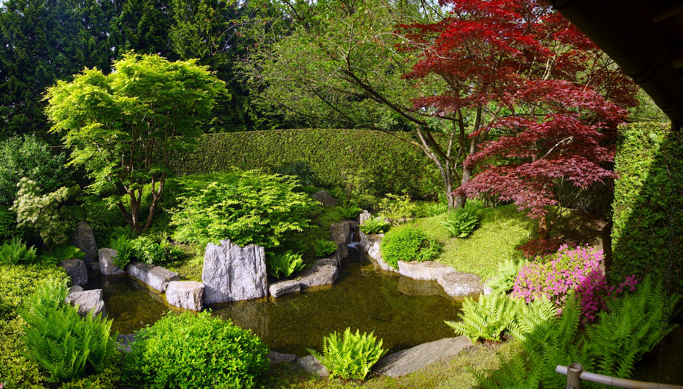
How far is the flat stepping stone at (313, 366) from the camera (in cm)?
469.1
